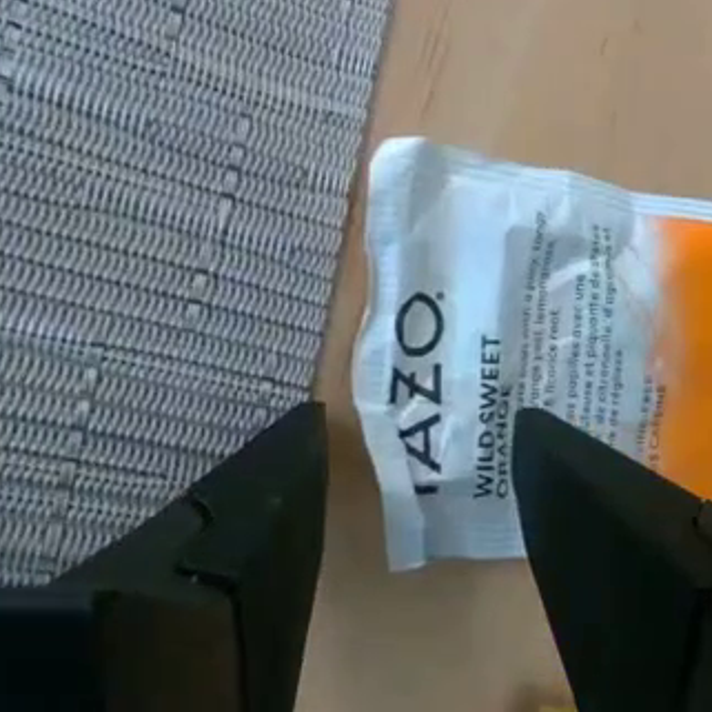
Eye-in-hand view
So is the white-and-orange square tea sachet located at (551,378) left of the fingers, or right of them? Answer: right
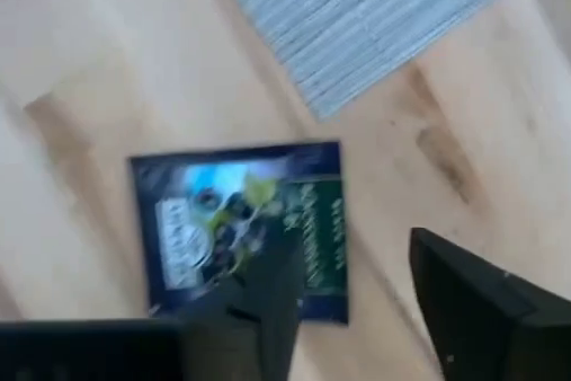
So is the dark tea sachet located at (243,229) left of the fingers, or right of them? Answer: left
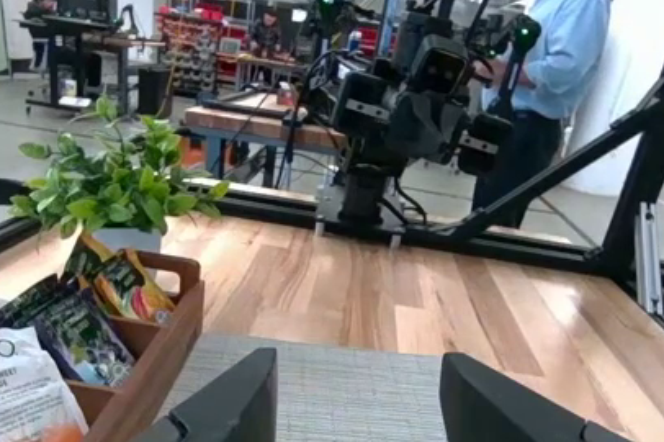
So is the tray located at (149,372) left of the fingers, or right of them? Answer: left
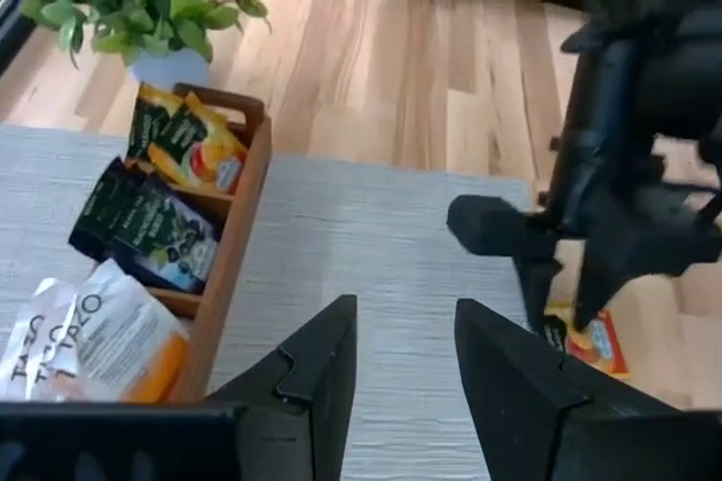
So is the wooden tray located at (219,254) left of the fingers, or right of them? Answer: left
